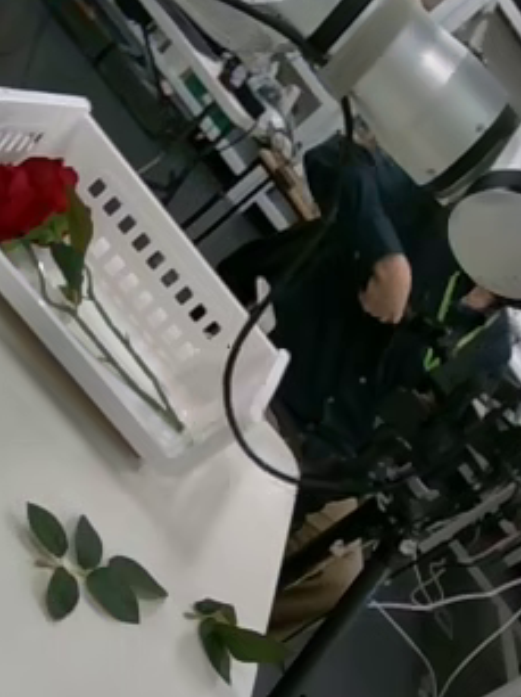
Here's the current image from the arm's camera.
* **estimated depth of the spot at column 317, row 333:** 187.3 cm.
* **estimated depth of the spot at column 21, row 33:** 419.8 cm.
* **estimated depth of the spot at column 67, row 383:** 83.7 cm.
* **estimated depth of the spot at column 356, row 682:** 273.9 cm.
